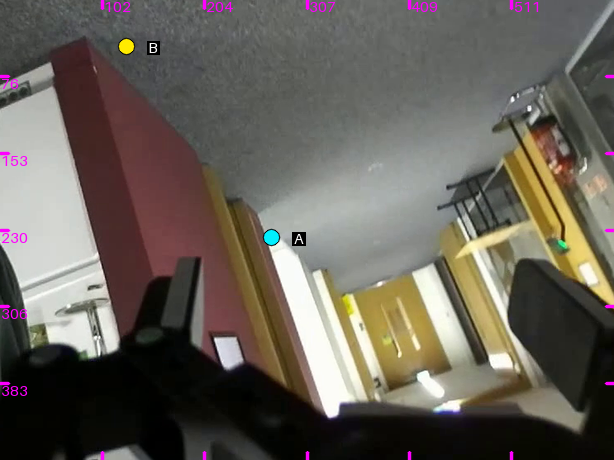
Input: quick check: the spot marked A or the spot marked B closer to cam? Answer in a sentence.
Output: Between the spot marked A and the spot marked B, the one more in the foreground is the spot marked B.
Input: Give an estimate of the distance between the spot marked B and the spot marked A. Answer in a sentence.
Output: A string stretched from the spot marked B to the spot marked A would measure 4.09m.
